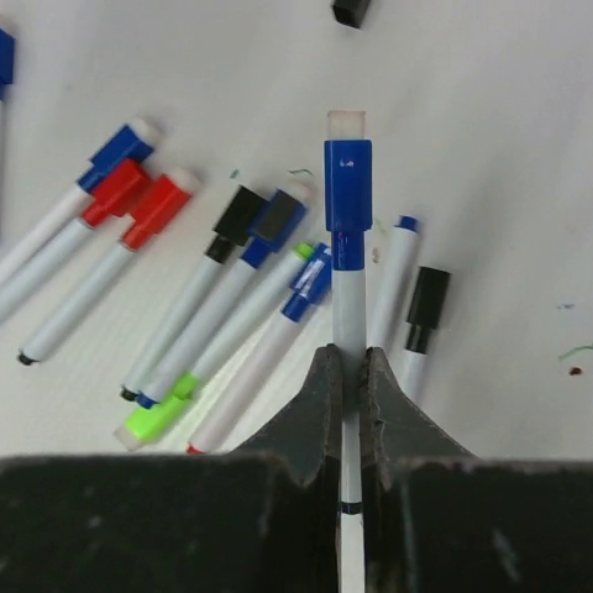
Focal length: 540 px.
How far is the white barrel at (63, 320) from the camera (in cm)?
24.5
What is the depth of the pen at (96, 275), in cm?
24.3
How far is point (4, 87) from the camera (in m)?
0.257
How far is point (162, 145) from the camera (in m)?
0.243
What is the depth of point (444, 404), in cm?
21.3
